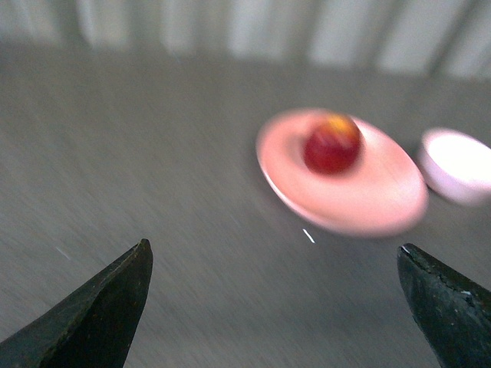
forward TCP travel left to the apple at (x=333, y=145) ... 273 mm
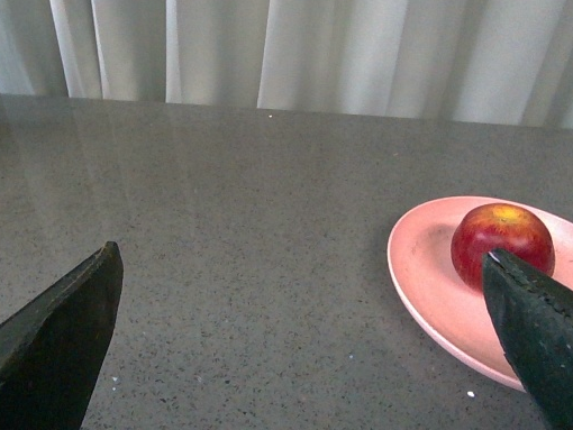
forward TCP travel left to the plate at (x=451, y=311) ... 190 mm
